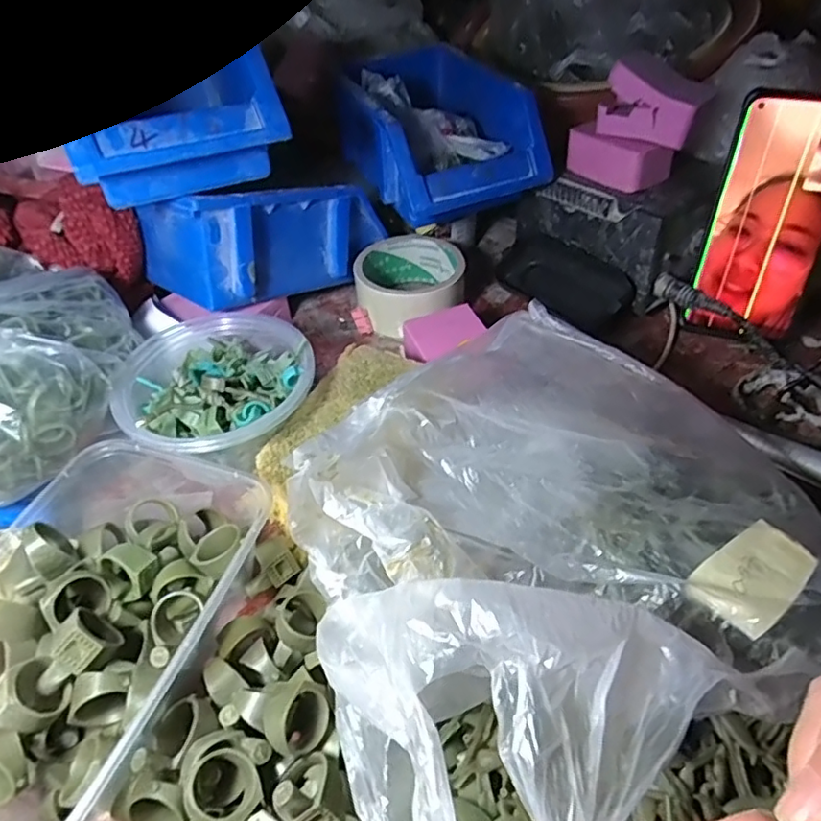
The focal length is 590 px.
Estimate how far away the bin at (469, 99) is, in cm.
47.8
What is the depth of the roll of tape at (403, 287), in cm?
47.7
